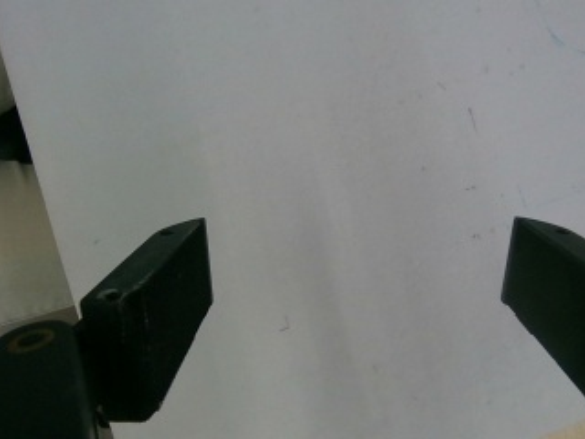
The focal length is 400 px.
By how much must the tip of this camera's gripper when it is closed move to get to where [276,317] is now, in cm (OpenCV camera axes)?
(-2.5, 4.6, 10.2)

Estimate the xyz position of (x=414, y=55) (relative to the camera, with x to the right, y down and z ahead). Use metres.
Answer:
(0.070, -0.094, 0.222)

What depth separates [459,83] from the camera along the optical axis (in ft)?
0.73

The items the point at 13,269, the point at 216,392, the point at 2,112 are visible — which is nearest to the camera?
the point at 216,392

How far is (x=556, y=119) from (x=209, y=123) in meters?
0.20

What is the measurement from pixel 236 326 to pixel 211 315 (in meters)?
0.01

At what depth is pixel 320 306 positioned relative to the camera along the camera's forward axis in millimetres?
214

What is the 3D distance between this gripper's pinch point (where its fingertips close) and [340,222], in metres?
0.10

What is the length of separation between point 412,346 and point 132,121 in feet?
0.64

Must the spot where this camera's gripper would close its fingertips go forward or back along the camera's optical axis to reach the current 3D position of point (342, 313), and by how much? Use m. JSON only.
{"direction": "forward", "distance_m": 0.102}

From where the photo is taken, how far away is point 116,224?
0.22m

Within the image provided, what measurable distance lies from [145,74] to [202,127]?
4.3cm

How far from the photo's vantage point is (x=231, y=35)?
223 mm

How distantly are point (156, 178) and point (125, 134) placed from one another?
2.9 cm

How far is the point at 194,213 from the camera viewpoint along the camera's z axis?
21.7 cm

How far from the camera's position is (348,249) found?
0.21 meters

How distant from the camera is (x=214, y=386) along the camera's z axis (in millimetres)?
211

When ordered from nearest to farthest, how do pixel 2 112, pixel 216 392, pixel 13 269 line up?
pixel 216 392 → pixel 13 269 → pixel 2 112

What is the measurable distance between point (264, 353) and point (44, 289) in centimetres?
23.9

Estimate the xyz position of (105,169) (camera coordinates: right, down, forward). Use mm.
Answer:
(-99, -27, 218)

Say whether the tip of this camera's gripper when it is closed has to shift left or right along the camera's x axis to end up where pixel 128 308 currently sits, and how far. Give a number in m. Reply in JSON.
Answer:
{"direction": "left", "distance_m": 0.045}

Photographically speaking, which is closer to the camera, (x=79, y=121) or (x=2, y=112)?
(x=79, y=121)

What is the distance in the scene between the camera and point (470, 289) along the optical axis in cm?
21.4

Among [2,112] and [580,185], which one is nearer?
[580,185]

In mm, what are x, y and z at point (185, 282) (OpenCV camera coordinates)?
(-23, 14, 89)

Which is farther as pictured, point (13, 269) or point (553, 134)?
point (13, 269)

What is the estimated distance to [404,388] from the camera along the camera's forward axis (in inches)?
8.32
